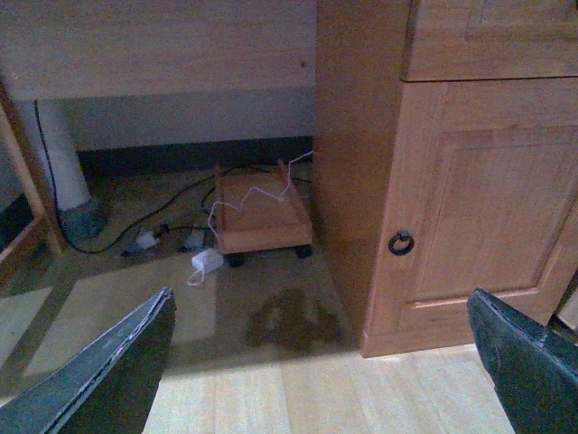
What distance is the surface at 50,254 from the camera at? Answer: 0.997 m
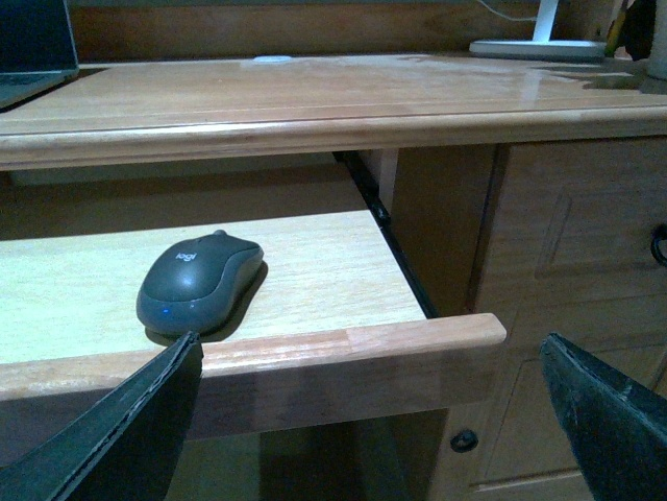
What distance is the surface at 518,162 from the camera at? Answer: 0.366 m
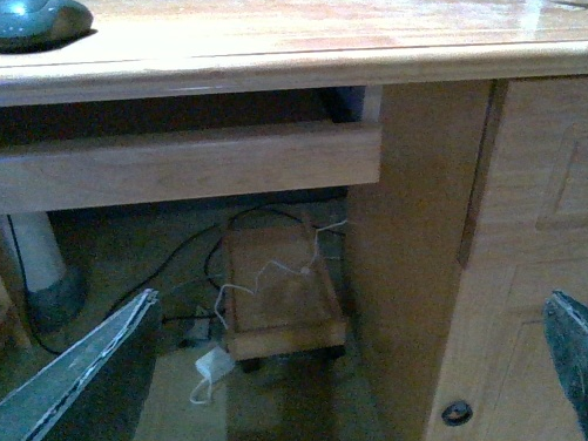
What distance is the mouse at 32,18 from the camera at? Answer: 0.325 m
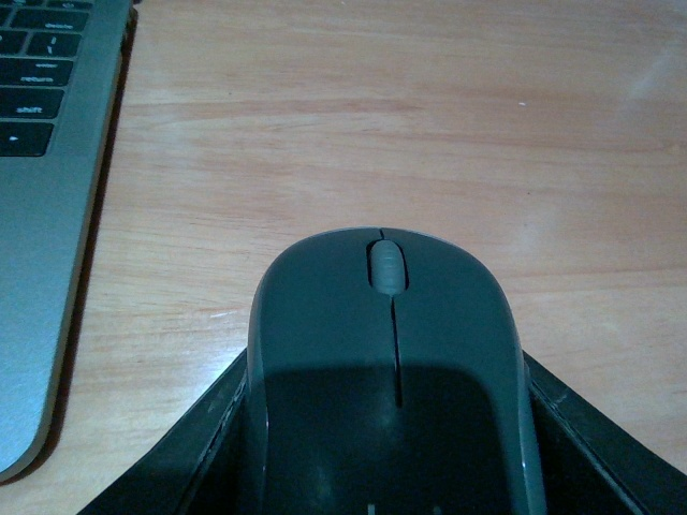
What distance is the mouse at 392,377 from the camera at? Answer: 0.073 m
